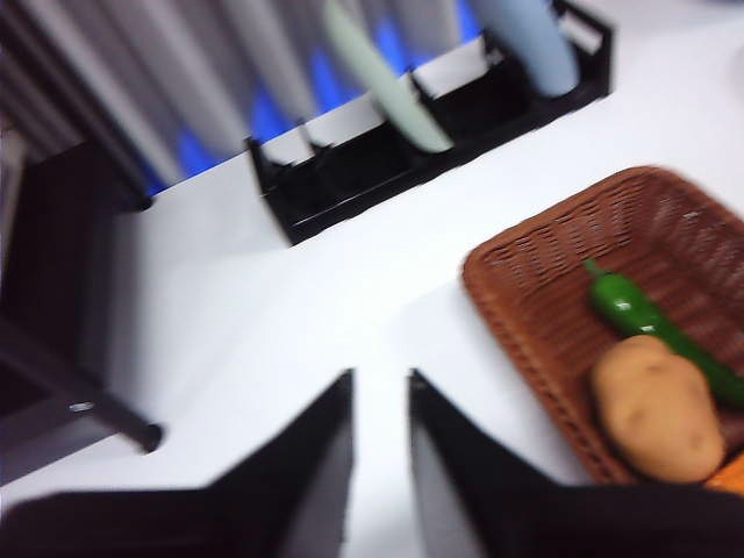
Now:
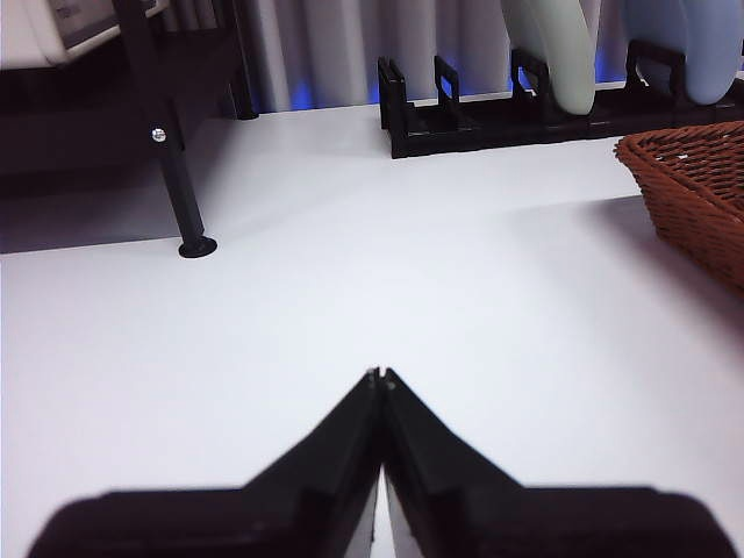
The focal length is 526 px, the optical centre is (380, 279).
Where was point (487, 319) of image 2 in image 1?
[387, 466]
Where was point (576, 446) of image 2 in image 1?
out of view
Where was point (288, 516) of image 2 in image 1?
on the gripper
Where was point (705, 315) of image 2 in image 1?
[547, 420]
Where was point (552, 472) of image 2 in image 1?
out of view
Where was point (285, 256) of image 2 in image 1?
[222, 422]
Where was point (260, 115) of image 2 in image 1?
[157, 196]
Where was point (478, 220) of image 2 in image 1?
[371, 327]
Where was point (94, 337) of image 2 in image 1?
out of view
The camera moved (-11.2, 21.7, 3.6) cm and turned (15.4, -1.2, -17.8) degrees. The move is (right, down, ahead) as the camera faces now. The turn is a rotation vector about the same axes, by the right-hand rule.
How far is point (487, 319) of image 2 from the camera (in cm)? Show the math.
In image 1: (387, 466)
Lens distortion: small
Corrected for the turn = (387, 466) rotated by (-15.4, 1.2, 17.8) degrees = (310, 638)
Parallax in y = 638 − 319 = 319 px
Pixels from centre = 638 − 279 = 359 px
Depth = (focal length × move down − pixels from centre × move ahead) ÷ parallax = (526 × 21.7 − 359 × 3.6) ÷ 319 = (11414.2 − 1292.4) ÷ 319 = 10121.8 ÷ 319 = 31.7 cm
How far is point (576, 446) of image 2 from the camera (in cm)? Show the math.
In image 1: out of view, so can't triangulate
Depth ≈ 23.9 cm
